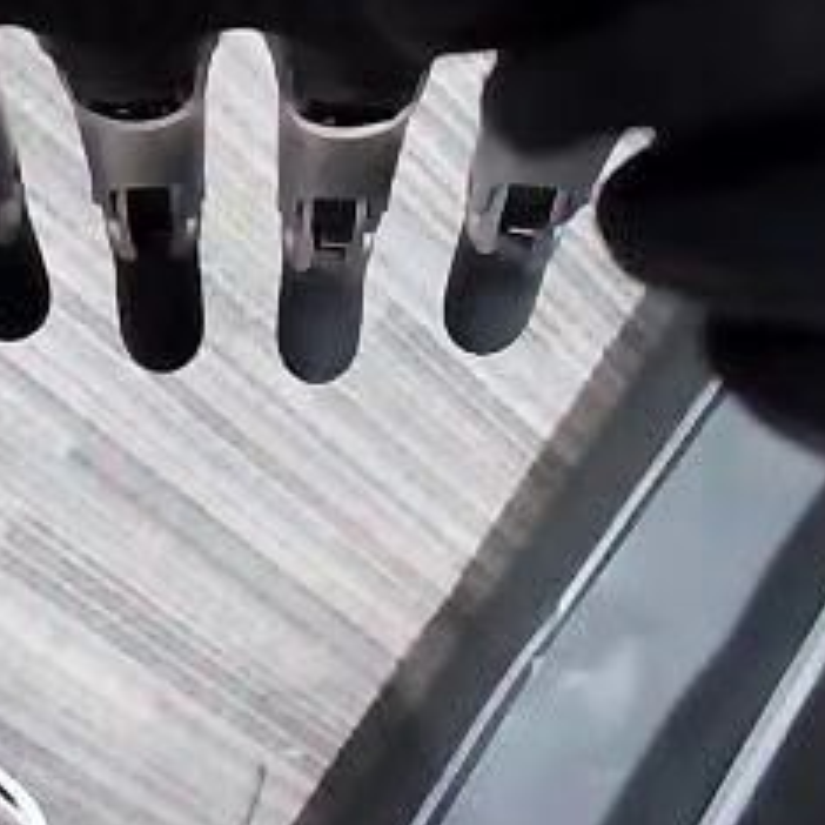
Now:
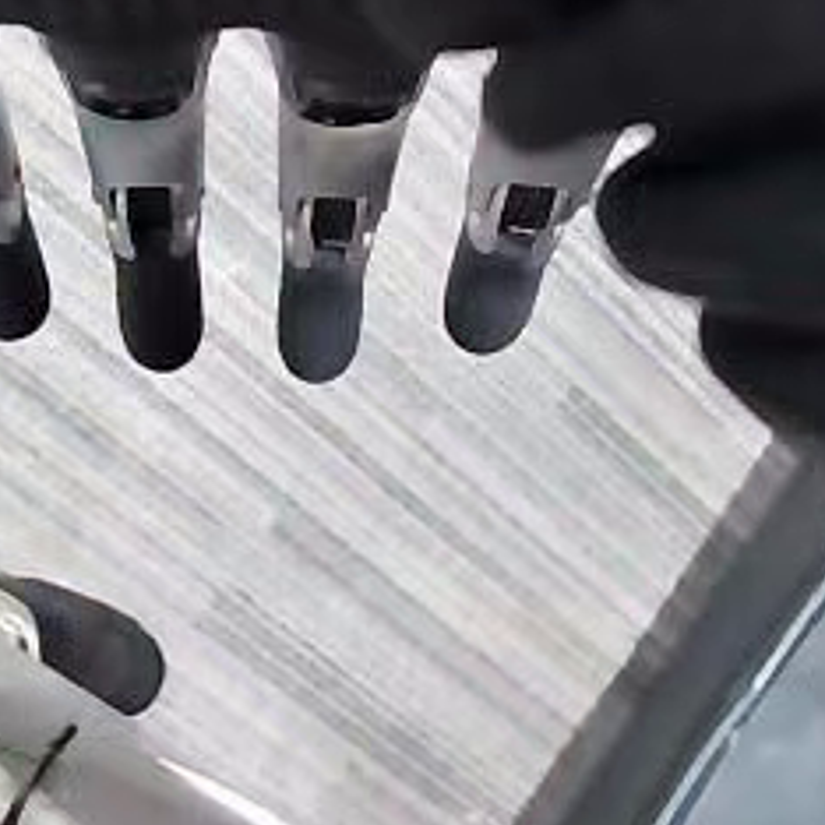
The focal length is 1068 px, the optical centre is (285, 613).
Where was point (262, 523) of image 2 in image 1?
[58, 449]
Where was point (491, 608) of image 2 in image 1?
[309, 537]
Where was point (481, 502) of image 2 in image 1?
[296, 426]
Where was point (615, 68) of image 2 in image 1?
on the gripper
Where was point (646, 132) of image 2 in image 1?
on the gripper
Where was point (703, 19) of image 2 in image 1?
on the gripper
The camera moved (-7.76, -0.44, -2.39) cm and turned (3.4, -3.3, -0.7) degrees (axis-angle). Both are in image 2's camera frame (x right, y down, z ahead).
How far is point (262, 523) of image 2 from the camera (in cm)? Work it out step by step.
In image 1: (58, 449)
Lens distortion: small
With the camera's turn undone = (58, 449) rotated by (-3.4, 3.3, 0.7) degrees = (125, 512)
Disparity in x = 125 - 262 = -137 px
Pixels from centre = 125 - 285 = -160 px
Depth = (focal length * move right - pixels from centre * move ahead) / disparity = (1068 * (-7.76) - (-160) * (-2.39)) / (-137) = (-8287.68 - 382.4) / (-137) = -8670.08 / (-137) = 63.3 cm
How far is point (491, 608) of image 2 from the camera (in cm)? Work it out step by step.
In image 1: (309, 537)
Lens distortion: small
With the camera's turn undone = (309, 537) rotated by (-3.4, 3.3, 0.7) degrees = (371, 601)
Disparity in x = 371 - 491 = -120 px
Pixels from centre = 371 - 285 = 86 px
Depth = (focal length * move right - pixels from centre * move ahead) / disparity = (1068 * (-7.76) - 86 * (-2.39)) / (-120) = (-8287.68 - (-205.54)) / (-120) = -8082.14 / (-120) = 67.4 cm
